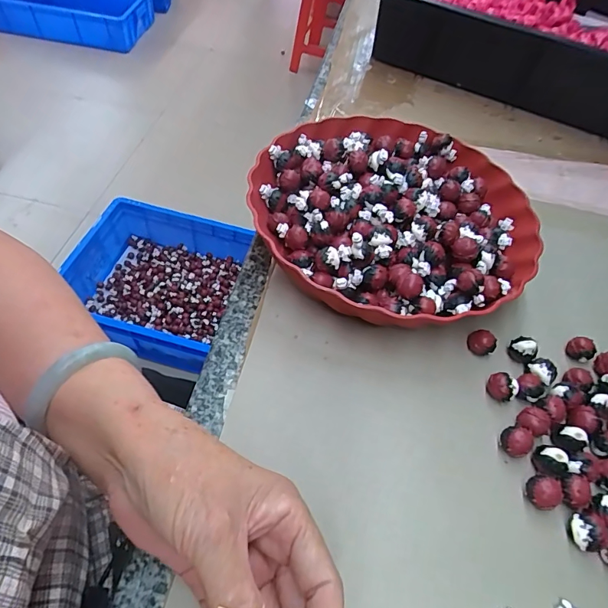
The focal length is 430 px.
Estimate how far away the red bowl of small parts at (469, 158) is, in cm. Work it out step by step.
Edge pixels: (253, 221), (540, 223)
Physical span ≈ 25.5 cm
Apparent span = √((540 − 253)² + (223 − 221)²) = 287 px
Depth = focal length × physical span ÷ apparent span = 430 × 25.5 ÷ 287 = 38.2 cm
